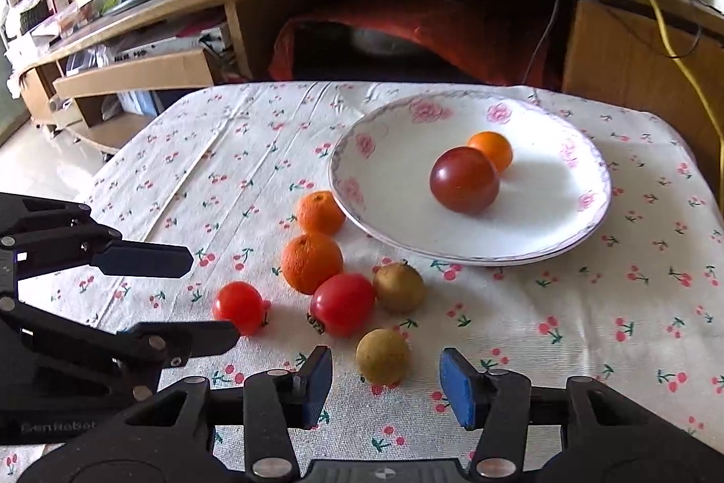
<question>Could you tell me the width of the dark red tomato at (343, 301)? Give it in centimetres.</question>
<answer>2.9 centimetres</answer>
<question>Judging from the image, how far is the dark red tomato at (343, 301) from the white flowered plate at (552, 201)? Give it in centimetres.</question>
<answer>14.7 centimetres</answer>
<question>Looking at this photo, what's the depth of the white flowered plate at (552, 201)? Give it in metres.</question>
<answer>0.227 metres</answer>
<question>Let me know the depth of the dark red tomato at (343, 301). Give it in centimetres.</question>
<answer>17.9 centimetres</answer>
